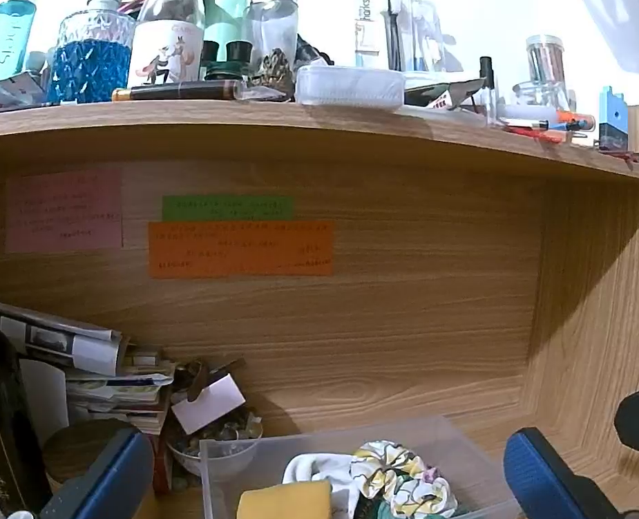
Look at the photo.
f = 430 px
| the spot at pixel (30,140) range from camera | 23 cm |
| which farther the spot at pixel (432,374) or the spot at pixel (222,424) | the spot at pixel (432,374) |
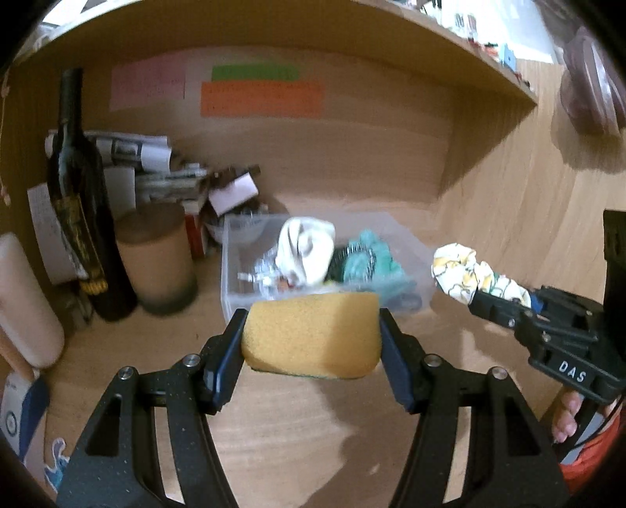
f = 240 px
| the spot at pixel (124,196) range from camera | 22 cm |
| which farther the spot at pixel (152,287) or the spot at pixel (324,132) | the spot at pixel (324,132) |
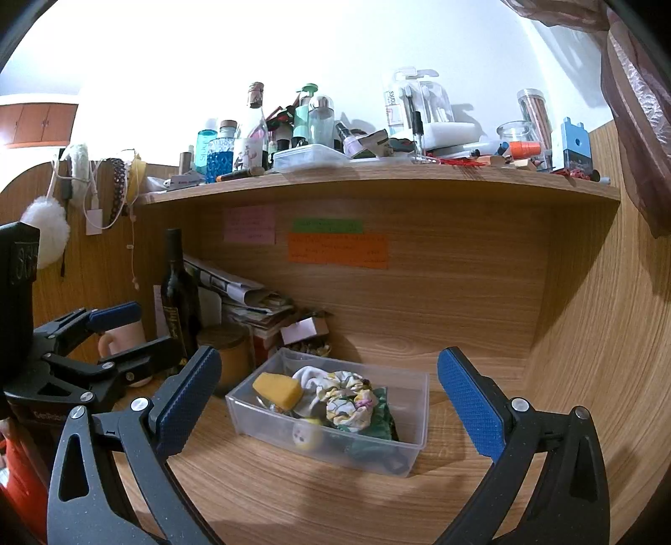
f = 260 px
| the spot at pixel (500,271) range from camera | 39 cm |
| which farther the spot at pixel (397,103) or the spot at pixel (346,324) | the spot at pixel (346,324) |
